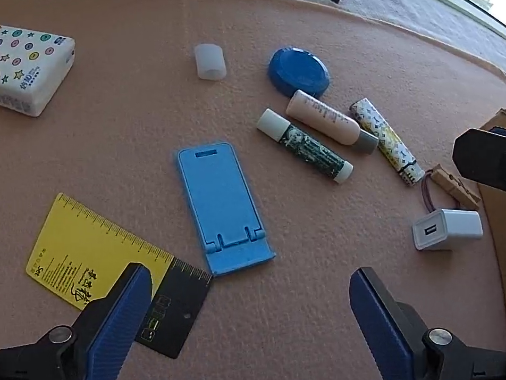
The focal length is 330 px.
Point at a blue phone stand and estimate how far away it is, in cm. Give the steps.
Position in the image: (222, 208)
Opposite edges: (203, 144), (243, 267)
Apparent span = √((243 − 203)² + (267 − 144)²) = 129 px
Physical span ≈ 7.7 cm
Depth = focal length × physical span ÷ apparent span = 330 × 7.7 ÷ 129 = 19.7 cm
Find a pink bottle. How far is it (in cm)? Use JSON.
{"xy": [329, 122], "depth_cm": 22.4}
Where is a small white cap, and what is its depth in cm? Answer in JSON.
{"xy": [210, 62], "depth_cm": 22.4}
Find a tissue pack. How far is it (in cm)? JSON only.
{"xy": [18, 67], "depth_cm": 15.6}
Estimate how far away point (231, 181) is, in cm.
19.3
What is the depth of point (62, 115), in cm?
18.3
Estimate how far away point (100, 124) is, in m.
0.189
